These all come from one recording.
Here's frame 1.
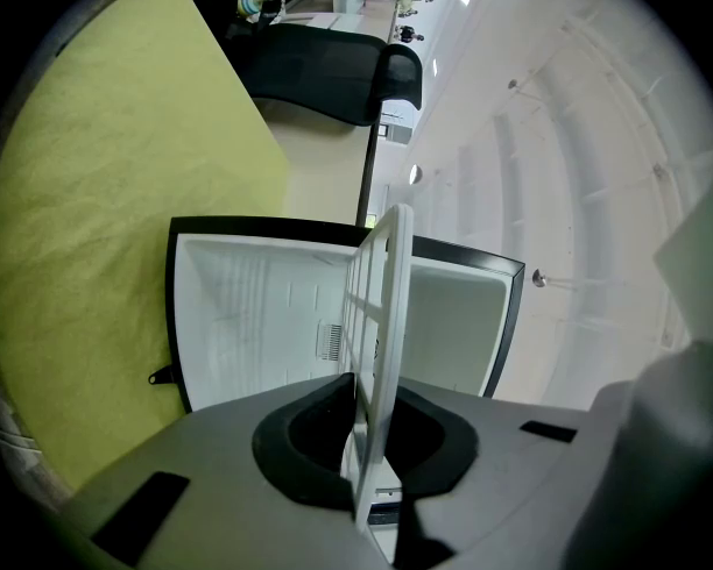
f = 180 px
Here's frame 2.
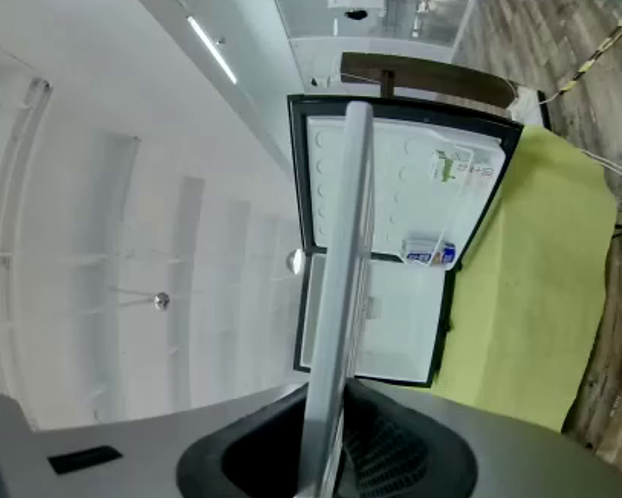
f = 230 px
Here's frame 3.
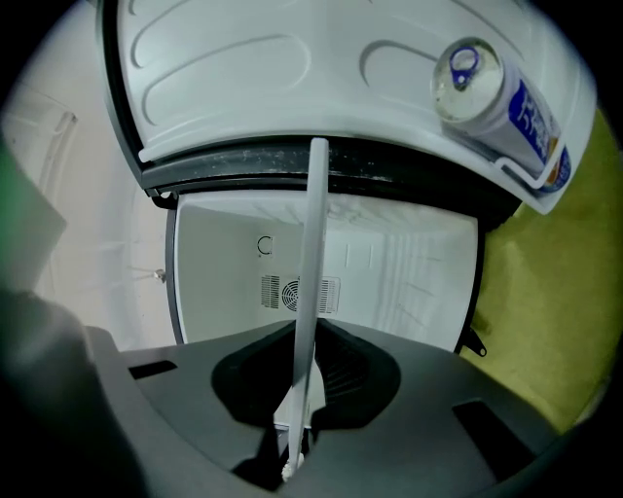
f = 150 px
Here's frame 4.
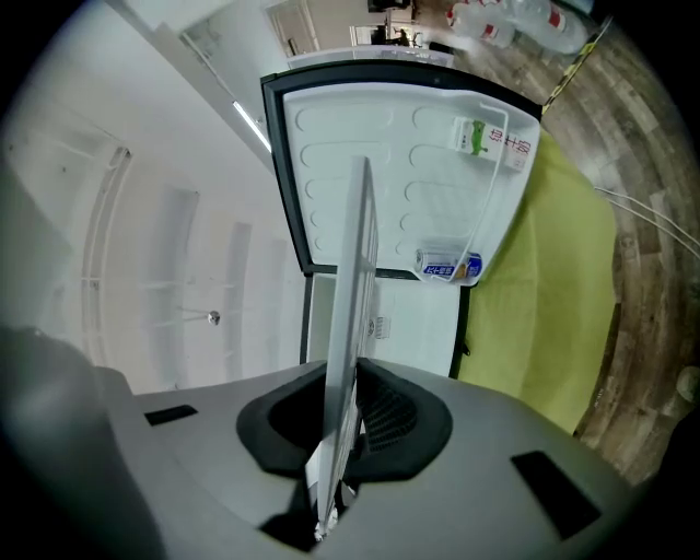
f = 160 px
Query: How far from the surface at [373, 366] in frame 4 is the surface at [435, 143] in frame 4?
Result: My estimate is 287 mm.
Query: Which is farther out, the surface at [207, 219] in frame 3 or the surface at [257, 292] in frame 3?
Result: the surface at [257, 292] in frame 3
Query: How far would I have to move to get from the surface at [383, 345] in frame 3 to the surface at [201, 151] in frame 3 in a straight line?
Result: About 181 mm apart.
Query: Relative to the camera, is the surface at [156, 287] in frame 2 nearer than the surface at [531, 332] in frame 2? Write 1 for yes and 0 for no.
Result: 0
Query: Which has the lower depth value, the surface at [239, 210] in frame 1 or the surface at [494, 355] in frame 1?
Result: the surface at [494, 355] in frame 1
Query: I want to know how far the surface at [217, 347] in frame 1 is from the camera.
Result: About 234 mm from the camera.
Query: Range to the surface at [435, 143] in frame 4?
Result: Maybe 185 mm.
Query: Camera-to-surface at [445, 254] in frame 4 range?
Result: The depth is 281 mm.
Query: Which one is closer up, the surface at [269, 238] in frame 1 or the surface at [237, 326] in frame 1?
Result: The surface at [269, 238] in frame 1 is closer.
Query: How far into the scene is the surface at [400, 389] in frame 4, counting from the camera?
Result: That's 66 mm.
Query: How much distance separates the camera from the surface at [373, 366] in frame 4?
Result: Roughly 90 mm from the viewpoint.
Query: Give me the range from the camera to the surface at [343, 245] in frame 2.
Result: 78 mm, roughly.
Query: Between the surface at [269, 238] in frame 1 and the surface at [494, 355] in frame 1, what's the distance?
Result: About 299 mm.
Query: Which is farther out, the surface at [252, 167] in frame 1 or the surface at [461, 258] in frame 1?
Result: My answer is the surface at [252, 167] in frame 1.
